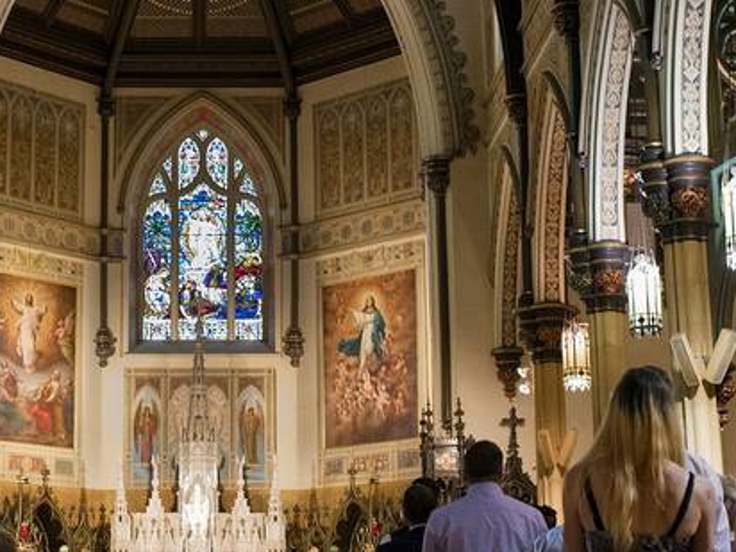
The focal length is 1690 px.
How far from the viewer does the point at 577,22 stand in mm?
19604

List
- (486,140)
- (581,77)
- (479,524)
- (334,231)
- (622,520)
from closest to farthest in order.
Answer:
(622,520) < (479,524) < (581,77) < (486,140) < (334,231)

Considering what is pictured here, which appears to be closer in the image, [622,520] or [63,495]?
[622,520]

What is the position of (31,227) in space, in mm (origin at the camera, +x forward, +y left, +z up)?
(29458, 5930, 855)

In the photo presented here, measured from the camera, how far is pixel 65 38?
3041 centimetres

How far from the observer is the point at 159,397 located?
3012cm

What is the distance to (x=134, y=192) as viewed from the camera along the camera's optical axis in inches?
1223

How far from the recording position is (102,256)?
30389 mm

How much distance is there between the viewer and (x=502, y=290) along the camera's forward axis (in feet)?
84.2

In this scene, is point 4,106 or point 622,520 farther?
point 4,106

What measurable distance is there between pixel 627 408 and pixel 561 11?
49.1 ft

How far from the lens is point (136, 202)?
102 ft

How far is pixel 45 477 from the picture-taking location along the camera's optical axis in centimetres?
2841

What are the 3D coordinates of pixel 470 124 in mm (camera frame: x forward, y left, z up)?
(26049, -1546, 2309)

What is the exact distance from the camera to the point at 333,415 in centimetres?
2974

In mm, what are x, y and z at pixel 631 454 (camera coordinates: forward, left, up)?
(5131, -778, -531)

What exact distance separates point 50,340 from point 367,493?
20.4ft

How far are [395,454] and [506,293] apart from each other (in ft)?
13.2

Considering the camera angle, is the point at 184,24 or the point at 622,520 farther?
the point at 184,24

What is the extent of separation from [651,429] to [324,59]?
26392 millimetres

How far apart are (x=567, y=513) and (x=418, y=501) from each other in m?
3.40

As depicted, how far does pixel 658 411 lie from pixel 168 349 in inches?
1017

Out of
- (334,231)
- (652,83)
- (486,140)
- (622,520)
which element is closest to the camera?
(622,520)
